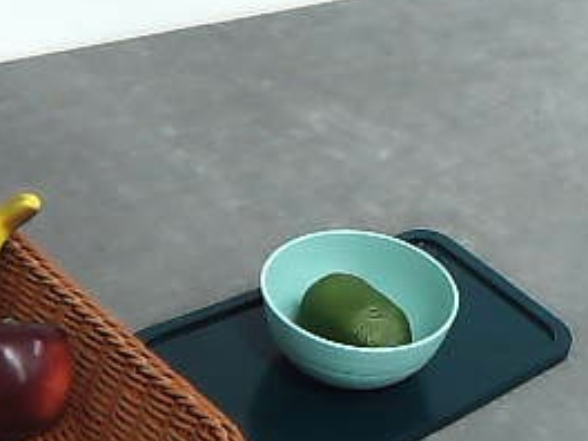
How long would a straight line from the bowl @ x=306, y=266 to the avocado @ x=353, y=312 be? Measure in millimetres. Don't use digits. Fifty-one millimetres
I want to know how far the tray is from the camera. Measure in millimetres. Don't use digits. Six hundred seventy-four millimetres
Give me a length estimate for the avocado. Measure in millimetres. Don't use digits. Seventy millimetres
